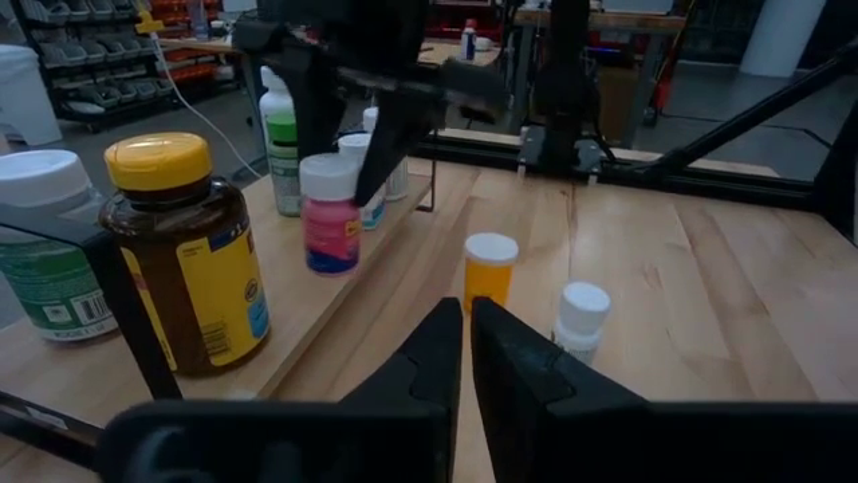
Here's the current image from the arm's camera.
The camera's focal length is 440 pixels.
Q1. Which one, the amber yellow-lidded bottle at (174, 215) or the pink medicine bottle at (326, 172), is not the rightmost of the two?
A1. The amber yellow-lidded bottle

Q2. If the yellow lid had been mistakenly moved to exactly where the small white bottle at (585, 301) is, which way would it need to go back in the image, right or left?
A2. Left

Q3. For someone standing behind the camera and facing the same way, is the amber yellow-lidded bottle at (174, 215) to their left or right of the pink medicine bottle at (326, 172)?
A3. Left

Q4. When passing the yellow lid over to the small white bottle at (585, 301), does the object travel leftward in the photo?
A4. No

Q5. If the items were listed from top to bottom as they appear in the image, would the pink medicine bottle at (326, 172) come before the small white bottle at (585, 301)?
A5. Yes

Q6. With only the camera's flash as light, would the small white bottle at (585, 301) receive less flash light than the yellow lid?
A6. Yes

